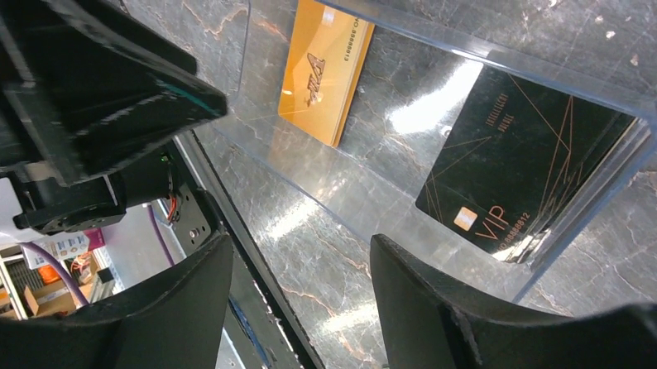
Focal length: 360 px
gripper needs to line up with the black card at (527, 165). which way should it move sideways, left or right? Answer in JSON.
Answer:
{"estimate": "right"}
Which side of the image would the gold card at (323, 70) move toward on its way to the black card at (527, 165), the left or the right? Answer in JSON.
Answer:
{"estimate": "right"}
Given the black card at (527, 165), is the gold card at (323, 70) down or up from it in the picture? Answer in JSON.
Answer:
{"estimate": "up"}
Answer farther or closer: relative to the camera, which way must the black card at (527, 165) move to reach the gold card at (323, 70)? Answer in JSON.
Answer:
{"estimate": "farther"}
